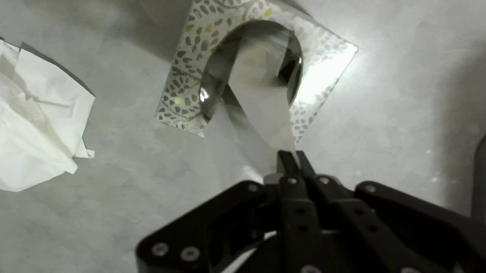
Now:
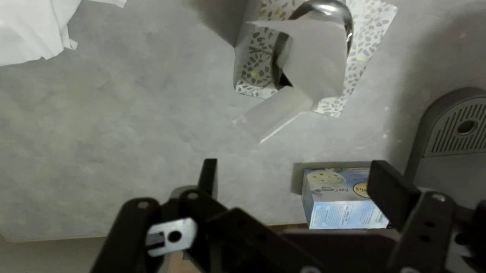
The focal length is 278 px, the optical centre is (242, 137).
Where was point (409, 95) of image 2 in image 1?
[452, 133]
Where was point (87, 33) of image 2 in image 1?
[100, 141]
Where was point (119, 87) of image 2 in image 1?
[139, 181]
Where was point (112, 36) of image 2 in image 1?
[123, 138]
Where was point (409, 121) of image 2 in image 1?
[460, 160]
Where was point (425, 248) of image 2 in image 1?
on the gripper
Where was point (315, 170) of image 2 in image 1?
hidden
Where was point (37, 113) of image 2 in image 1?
[72, 216]
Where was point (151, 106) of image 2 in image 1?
[173, 193]
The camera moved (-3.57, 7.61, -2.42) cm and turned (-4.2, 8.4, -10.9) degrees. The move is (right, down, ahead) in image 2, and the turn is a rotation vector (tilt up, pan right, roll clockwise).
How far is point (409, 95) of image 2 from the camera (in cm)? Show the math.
Same point in image 1: (452, 133)
Lens distortion: small
Without the rotation = (452, 133) rotated by (4.2, -8.4, 10.9) degrees = (393, 147)
Shift in y = 147 - 95 = 52 px
Pixels from centre = 147 - 137 = 10 px
Depth = (focal length * move down - pixels from centre * move ahead) / shift = (278 * 7.61 - 10 * (-2.42)) / 52 = (2115.58 - (-24.2)) / 52 = 2139.78 / 52 = 41.1 cm
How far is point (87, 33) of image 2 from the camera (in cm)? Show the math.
Same point in image 1: (100, 141)
Lens distortion: small
Without the rotation = (100, 141) rotated by (4.2, -8.4, 10.9) degrees = (47, 86)
Shift in y = 86 - 33 = 53 px
Pixels from centre = 86 - 137 = -51 px
Depth = (focal length * move down - pixels from centre * move ahead) / shift = (278 * 7.61 - (-51) * (-2.42)) / 53 = (2115.58 - 123.42) / 53 = 1992.16 / 53 = 37.6 cm
